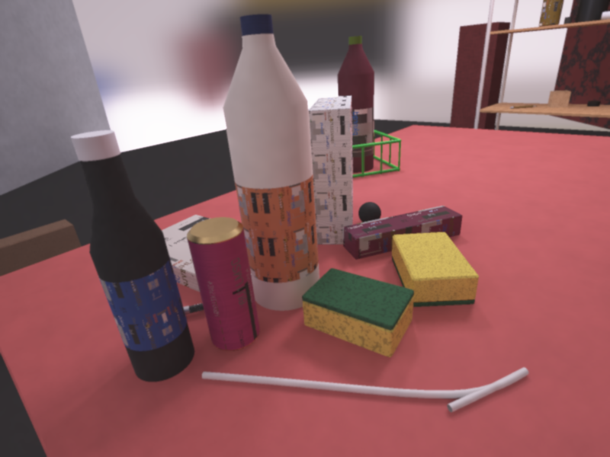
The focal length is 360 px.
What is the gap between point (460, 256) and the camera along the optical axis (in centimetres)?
43.7

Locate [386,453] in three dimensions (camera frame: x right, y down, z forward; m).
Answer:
(0.061, 0.169, 0.267)

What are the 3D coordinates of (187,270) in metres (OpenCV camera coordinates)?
(-0.158, 0.056, 0.479)

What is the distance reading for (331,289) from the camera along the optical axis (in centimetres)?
39.3

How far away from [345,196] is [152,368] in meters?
0.337

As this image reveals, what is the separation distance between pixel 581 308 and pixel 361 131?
601mm

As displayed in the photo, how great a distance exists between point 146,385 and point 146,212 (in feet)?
0.553

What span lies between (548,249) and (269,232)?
1.341 ft

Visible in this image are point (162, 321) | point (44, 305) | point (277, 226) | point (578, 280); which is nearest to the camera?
point (162, 321)

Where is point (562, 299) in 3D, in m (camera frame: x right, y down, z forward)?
(0.296, 0.082, 0.411)

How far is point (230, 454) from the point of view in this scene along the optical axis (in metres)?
0.275

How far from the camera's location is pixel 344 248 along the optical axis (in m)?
0.557

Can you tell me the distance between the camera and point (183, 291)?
482 millimetres

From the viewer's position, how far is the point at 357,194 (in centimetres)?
77.0

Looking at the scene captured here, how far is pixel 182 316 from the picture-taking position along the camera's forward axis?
1.143ft

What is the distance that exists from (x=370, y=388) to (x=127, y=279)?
0.228m

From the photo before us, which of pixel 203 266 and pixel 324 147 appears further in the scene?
pixel 324 147

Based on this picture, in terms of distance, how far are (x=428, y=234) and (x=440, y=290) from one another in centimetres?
11.1

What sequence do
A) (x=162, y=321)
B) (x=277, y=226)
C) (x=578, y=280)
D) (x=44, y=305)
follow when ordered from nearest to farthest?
(x=162, y=321), (x=277, y=226), (x=578, y=280), (x=44, y=305)

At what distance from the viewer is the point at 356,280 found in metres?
0.404

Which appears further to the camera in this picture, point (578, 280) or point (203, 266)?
point (578, 280)

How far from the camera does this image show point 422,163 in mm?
948

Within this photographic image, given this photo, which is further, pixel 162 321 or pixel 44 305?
pixel 44 305
